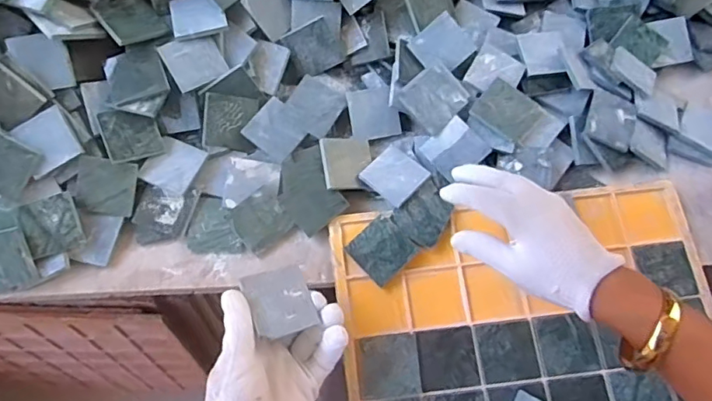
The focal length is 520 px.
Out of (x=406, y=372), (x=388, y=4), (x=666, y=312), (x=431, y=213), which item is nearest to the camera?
(x=666, y=312)

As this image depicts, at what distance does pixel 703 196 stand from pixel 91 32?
60.5 centimetres

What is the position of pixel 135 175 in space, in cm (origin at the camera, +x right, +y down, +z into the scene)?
(-20.5, -2.4, 48.3)

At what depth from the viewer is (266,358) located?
38.2cm

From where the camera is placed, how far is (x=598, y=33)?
558mm

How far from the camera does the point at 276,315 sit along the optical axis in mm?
375

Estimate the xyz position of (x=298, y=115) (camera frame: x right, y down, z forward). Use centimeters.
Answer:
(-5.6, -8.2, 50.2)

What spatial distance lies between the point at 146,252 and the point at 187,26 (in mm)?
215

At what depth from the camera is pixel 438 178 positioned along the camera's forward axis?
0.492m

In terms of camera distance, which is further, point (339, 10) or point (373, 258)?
point (339, 10)

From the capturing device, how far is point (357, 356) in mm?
440

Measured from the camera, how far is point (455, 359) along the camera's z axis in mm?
439

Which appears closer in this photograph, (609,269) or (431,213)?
(609,269)

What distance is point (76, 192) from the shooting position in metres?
0.483

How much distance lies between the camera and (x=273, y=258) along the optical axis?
0.483 m

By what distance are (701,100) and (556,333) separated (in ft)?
1.054

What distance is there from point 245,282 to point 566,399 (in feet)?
0.921

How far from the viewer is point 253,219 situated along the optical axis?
1.583ft

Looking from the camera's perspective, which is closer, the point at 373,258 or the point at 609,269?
the point at 609,269

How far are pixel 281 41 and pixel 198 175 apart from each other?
0.156 m

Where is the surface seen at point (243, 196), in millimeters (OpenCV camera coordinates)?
(-105, -4, 485)

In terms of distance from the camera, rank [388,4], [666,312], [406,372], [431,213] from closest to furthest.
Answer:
[666,312] < [406,372] < [431,213] < [388,4]

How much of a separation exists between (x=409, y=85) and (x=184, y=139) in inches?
8.95
